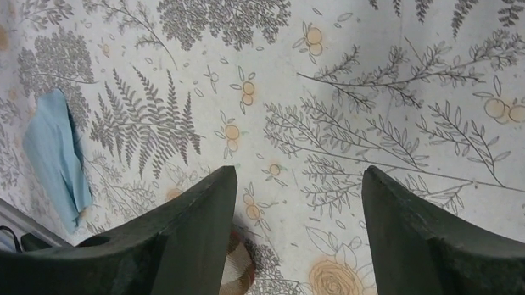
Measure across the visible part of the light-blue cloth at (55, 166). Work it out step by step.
Physical span ≈ 15.3 cm
Edge pixels: (38, 100), (73, 231)
Span in pixels = √((73 − 38)² + (231 − 100)²) = 136 px
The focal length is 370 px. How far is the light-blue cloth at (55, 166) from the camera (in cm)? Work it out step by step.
Depth = focal length × physical span ÷ span in pixels = 370 × 15.3 ÷ 136 = 41.6 cm
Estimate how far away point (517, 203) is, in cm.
17.9
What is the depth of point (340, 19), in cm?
20.8
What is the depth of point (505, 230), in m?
0.18
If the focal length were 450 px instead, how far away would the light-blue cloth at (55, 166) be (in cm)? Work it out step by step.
Depth = focal length × physical span ÷ span in pixels = 450 × 15.3 ÷ 136 = 50.6 cm
